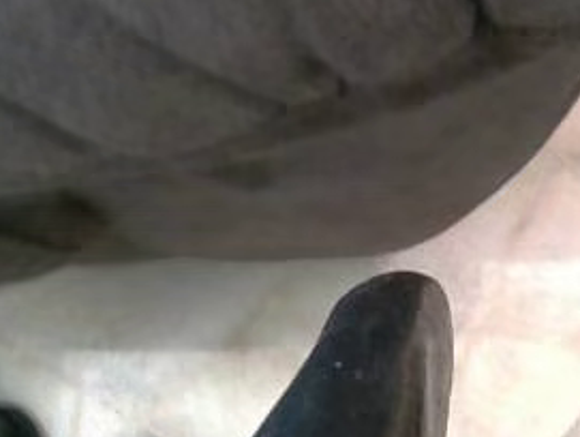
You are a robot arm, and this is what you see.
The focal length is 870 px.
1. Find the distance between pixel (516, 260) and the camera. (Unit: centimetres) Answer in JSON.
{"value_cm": 63.0}
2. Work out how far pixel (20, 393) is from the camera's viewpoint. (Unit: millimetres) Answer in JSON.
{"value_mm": 670}
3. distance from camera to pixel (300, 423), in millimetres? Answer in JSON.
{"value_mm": 67}
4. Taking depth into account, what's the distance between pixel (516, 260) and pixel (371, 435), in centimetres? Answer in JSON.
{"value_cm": 58.8}
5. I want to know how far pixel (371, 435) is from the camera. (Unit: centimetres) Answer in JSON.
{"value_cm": 6.5}
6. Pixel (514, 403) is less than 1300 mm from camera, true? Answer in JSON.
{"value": true}
